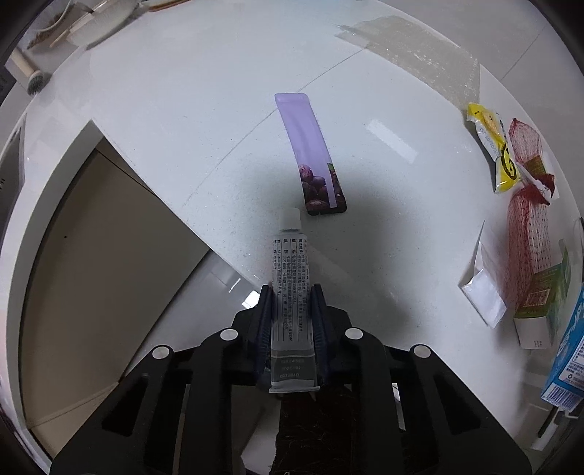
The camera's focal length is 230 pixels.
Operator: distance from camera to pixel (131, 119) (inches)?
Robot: 6.0
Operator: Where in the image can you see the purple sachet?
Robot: (310, 154)
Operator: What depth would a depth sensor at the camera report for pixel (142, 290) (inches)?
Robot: 22.3
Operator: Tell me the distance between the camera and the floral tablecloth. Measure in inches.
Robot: no floral tablecloth in this image
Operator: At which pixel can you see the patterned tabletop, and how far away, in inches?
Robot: not in the image
